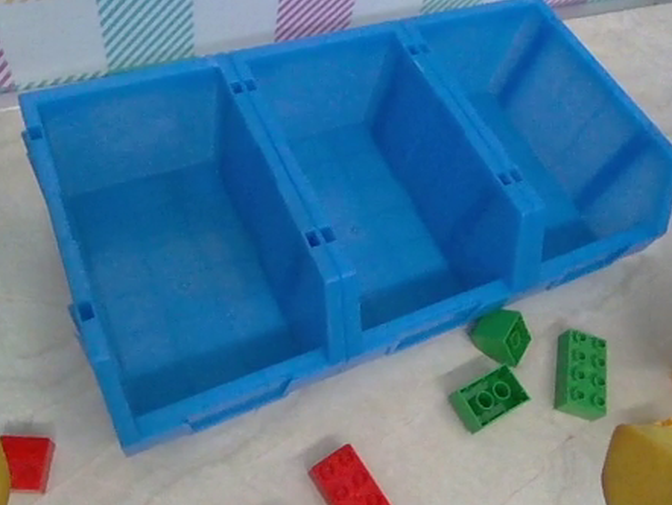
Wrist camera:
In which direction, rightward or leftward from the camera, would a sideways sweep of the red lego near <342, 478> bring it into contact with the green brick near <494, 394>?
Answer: Rightward.
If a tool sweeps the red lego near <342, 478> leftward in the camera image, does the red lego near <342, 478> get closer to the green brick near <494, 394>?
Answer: No.
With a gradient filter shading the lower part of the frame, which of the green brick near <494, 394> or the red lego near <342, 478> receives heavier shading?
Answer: The red lego.
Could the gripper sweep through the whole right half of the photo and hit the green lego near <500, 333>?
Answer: Yes.
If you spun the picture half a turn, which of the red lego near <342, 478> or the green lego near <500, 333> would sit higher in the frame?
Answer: The red lego.
